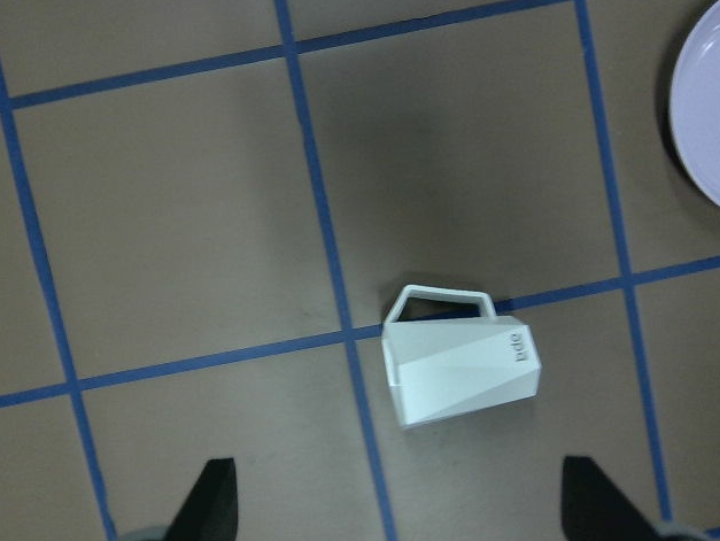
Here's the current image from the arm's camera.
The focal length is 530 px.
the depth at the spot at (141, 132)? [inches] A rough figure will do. 17 inches
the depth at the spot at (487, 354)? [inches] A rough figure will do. 15 inches
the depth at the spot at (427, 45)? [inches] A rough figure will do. 17 inches
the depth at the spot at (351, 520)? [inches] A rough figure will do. 18 inches
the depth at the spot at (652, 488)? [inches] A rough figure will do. 18 inches
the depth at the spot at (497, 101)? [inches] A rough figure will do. 17 inches
